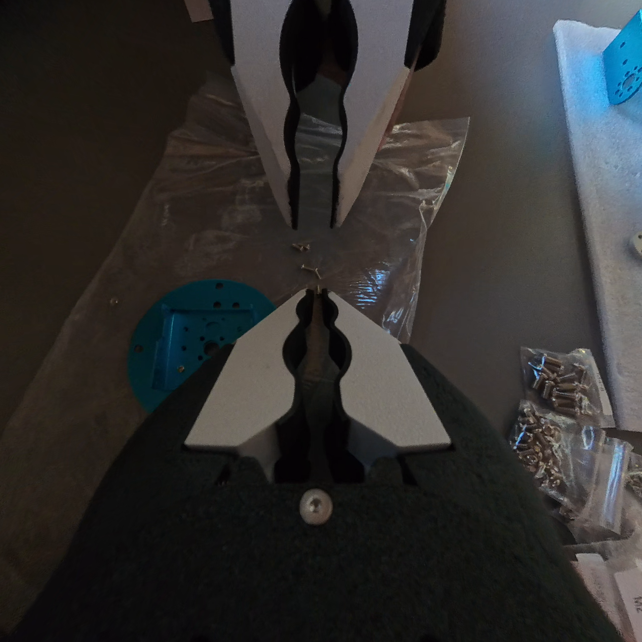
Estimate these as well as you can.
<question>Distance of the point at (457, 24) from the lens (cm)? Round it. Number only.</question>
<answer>22</answer>
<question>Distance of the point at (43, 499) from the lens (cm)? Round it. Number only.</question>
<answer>12</answer>
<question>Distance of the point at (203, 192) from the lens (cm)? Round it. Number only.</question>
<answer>17</answer>
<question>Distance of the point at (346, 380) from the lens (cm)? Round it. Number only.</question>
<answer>8</answer>
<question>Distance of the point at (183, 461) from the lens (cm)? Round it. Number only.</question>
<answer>6</answer>
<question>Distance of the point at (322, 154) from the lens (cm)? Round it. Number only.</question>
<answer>18</answer>
